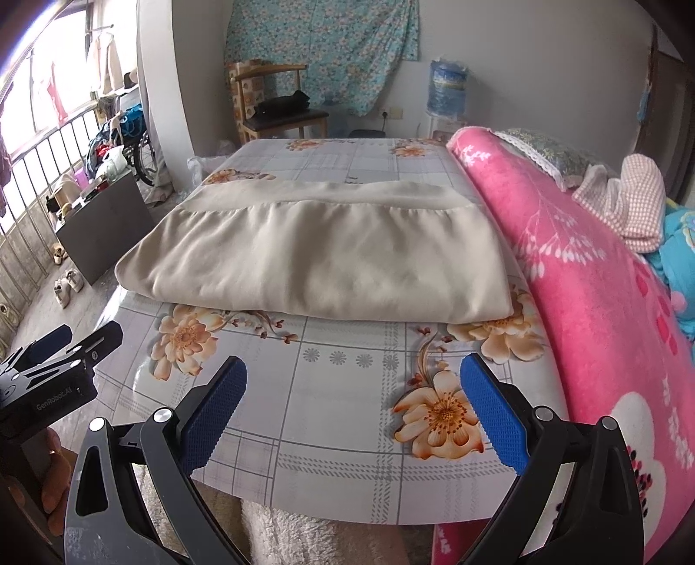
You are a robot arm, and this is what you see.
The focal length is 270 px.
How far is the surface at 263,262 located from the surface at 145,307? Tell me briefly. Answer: The distance is about 19.5 cm.
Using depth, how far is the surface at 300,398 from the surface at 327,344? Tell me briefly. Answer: About 6.0 cm.
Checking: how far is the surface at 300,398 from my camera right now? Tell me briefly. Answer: About 21.5 cm.
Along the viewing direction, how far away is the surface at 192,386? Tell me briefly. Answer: Somewhere near 21.5 cm.
